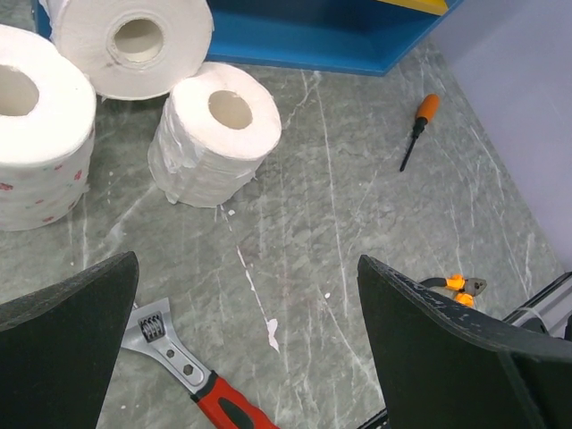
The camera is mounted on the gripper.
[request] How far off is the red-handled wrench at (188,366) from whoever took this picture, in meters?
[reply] roughly 0.329 meters
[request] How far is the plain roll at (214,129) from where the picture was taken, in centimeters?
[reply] roughly 32.0 centimeters
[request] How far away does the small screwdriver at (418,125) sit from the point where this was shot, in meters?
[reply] roughly 0.645 meters
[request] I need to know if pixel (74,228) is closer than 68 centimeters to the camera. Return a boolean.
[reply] true
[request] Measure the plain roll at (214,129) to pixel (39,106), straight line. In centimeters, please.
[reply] roughly 12.9 centimeters
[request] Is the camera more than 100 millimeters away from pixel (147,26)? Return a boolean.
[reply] true
